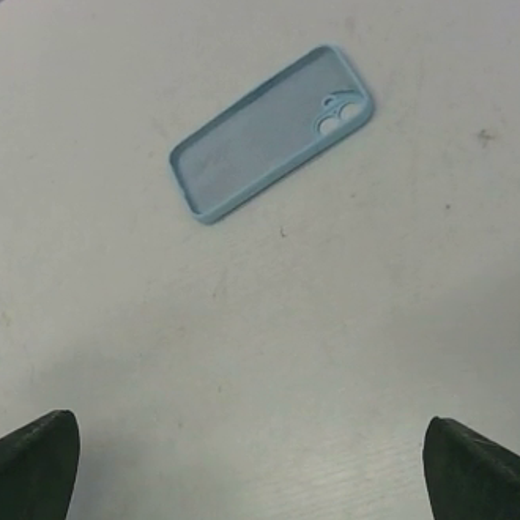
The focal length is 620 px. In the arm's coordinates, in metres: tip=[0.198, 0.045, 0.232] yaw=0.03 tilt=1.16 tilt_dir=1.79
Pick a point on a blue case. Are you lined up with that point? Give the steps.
Blue case: pixel (317, 101)
Where the gripper would land if lowered vertically: (420, 477)
Error right in the picture ≈ -0.056 m
Error up in the picture ≈ 0.267 m
Picture right, in the arm's axes = (cos(yaw), sin(yaw)) = (cos(0.03), sin(0.03)) = (1.000, 0.030)
Picture up, in the arm's axes = (-sin(yaw), cos(yaw)) = (-0.030, 1.000)
Move = error right * picture right + error up * picture up = -0.056 * (1.000, 0.030) + 0.267 * (-0.030, 1.000) = (-0.064, 0.265) m
New position = tip + move = (0.198, 0.045) + (-0.064, 0.265) = (0.134, 0.310) m
Length of the move = sqrt((-0.064)^2 + 0.265^2) = 0.273 m
Lined up (within 0.02 m)? 0.273 >= 0.02, so no
